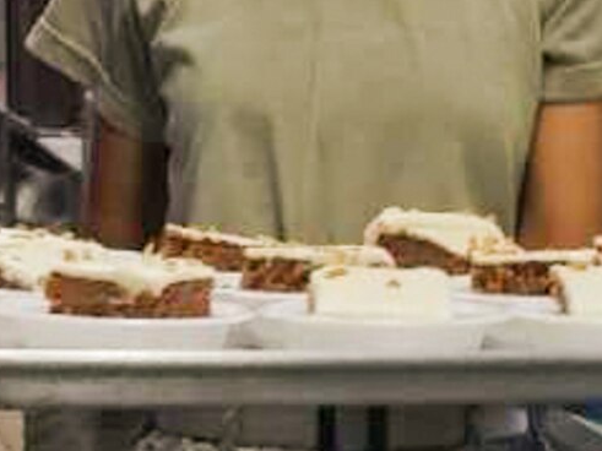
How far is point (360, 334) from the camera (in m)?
1.275
